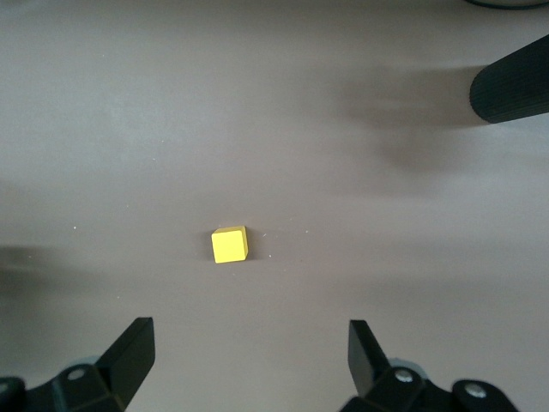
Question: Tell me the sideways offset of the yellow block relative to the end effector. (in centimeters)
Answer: 6.1 centimeters to the left

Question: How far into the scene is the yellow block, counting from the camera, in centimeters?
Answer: 53.2 centimeters

